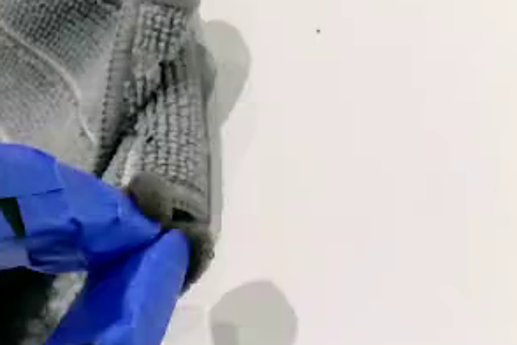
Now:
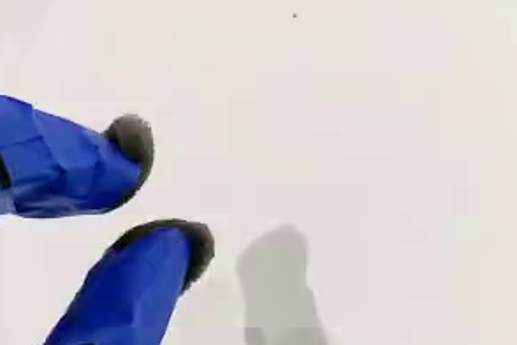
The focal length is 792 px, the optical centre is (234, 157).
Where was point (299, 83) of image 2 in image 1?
[306, 102]
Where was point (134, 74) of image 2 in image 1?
hidden
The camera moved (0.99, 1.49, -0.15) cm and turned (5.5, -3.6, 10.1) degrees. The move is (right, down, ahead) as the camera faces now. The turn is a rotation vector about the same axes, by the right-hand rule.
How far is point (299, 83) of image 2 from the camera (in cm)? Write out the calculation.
In image 1: (306, 102)
Lens distortion: small
Corrected for the turn = (306, 102) rotated by (-5.5, 3.6, -10.1) degrees = (352, 161)
Parallax in y = 161 − 83 = 78 px
Pixels from centre = 161 − 157 = 4 px
Depth = (focal length × move down − pixels from centre × move ahead) ÷ parallax = (792 × 1.49 − 4 × (-0.15)) ÷ 78 = (1180.08 − (-0.6)) ÷ 78 = 1180.68 ÷ 78 = 15.1 cm
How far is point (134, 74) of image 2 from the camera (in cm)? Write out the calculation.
In image 1: hidden, so can't triangulate
Depth by eye ≈ 20.4 cm
